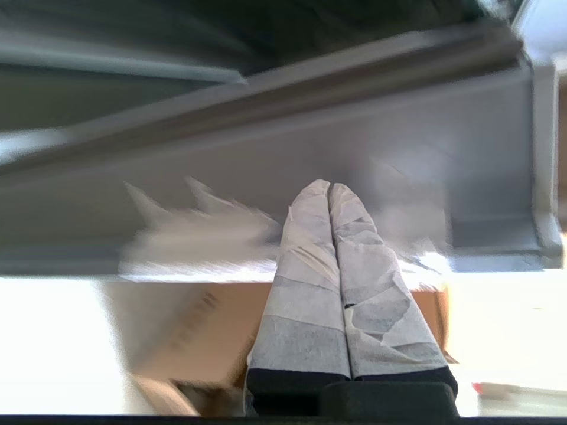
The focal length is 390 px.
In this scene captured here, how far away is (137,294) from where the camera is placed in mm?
1406

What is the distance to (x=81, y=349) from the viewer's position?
3.955ft

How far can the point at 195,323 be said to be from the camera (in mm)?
1499

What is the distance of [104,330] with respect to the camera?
1283 mm

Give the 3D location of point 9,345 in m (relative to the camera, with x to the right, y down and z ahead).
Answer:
(-0.724, 0.352, 1.042)

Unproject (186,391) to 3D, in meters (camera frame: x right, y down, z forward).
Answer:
(-0.317, 0.586, 1.275)

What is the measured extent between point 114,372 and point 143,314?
0.210m

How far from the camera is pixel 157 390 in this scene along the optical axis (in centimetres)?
133.8

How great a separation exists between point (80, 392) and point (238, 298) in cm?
59.1

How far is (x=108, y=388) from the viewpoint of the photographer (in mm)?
1262

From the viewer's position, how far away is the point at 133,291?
1391 mm

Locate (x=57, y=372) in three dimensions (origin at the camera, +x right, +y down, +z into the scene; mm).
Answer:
(-655, 466, 1138)

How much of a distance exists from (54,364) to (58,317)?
5.23 inches

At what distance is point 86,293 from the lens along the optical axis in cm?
124.7

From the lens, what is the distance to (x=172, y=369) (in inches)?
52.55
